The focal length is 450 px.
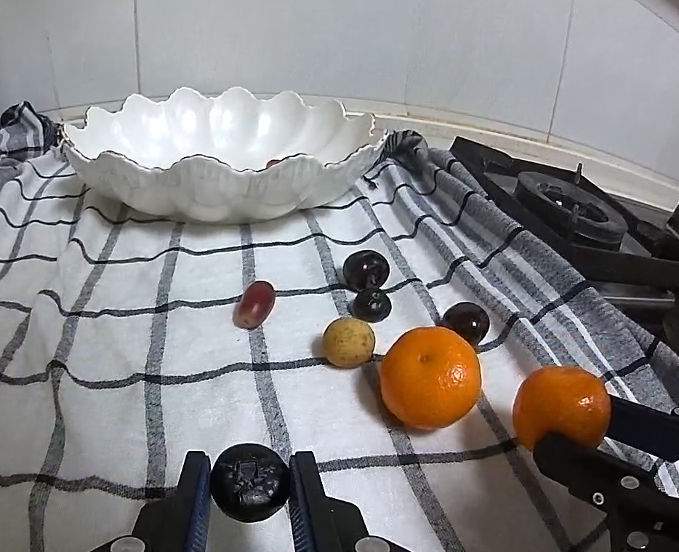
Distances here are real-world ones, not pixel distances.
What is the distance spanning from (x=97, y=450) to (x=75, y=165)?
22.7 cm

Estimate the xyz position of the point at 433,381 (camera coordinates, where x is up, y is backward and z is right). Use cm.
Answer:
(-4.1, -17.5, 3.9)

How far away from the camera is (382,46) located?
0.515m

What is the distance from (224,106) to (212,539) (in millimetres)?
460

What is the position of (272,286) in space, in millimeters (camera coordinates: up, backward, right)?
(-6, -251, -38)

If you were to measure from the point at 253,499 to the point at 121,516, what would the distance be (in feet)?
0.233

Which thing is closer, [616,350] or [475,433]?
[475,433]

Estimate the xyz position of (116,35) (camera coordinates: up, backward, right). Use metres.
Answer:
(0.296, -0.424, -0.238)

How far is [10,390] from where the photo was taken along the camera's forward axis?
0.558 feet

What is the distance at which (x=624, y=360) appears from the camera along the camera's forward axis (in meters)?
0.245

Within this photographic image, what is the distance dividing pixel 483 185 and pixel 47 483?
37.6 cm

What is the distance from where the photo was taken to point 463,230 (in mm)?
362

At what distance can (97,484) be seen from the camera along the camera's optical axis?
0.141 m

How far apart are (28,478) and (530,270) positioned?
31.5 centimetres

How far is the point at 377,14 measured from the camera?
0.490 metres

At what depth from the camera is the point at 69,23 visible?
0.395 metres

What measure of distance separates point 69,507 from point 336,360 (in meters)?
0.139

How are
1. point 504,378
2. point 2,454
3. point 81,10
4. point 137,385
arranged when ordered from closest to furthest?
point 2,454 → point 137,385 → point 504,378 → point 81,10

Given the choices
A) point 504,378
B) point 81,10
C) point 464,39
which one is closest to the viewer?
point 504,378

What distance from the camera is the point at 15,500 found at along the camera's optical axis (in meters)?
0.124

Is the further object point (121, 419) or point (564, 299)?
point (564, 299)

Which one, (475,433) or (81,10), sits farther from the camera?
(81,10)

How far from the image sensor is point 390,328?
0.254m
